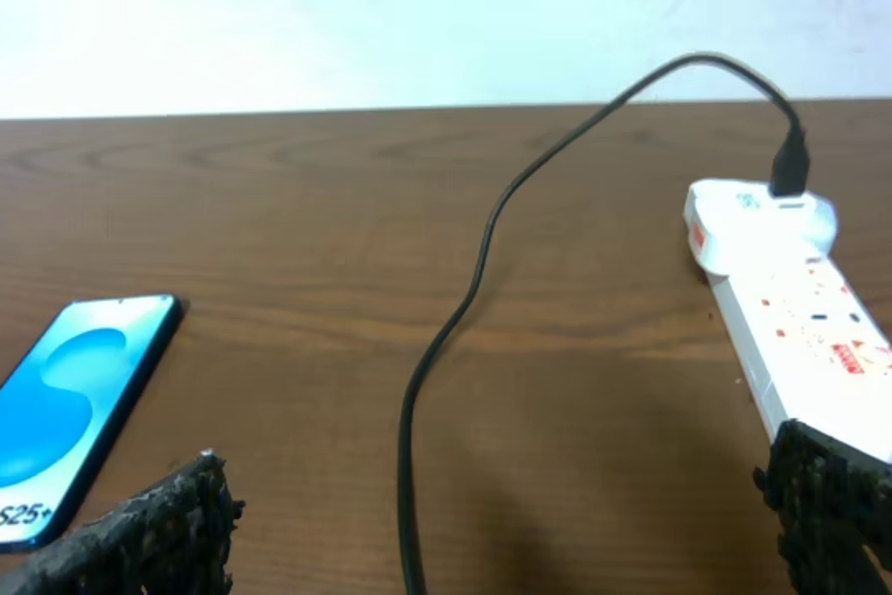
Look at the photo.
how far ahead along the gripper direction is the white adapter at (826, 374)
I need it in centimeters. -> around 13.1 cm
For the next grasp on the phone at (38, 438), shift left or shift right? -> left
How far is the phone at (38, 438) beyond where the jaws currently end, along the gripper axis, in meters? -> around 0.135 m
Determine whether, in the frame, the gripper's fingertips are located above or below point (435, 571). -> above
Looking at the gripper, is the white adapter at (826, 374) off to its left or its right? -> right
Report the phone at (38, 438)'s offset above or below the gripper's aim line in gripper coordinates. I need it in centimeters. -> 10.2 cm down
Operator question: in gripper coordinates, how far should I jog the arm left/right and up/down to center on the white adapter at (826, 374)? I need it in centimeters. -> 15.4 cm to the right, then 6.0 cm down
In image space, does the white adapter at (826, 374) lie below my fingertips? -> no
